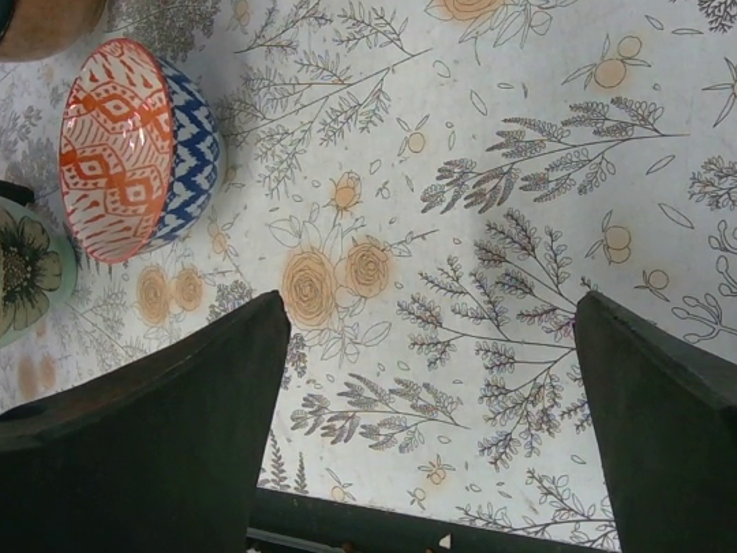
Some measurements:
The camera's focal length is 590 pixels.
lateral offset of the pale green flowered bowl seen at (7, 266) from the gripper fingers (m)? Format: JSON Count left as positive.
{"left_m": 0.275}
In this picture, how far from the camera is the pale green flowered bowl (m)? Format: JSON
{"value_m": 0.379}
